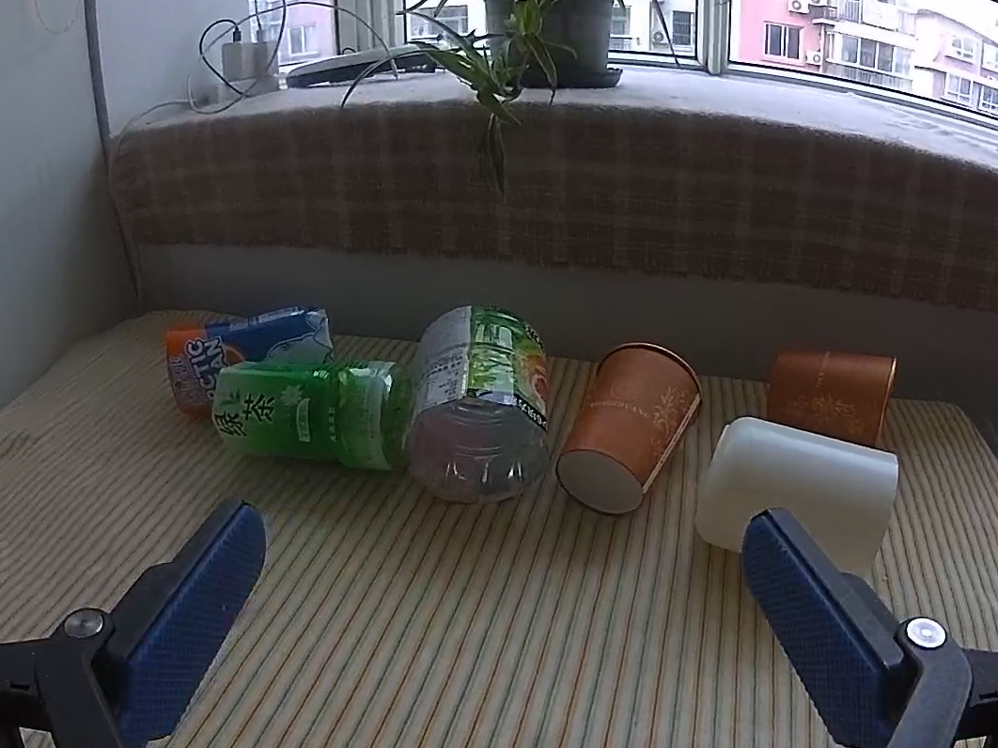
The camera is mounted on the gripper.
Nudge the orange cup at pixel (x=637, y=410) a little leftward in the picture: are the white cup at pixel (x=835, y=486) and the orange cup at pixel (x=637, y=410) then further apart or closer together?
Further apart.

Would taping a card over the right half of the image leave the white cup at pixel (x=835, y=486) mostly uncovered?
No.

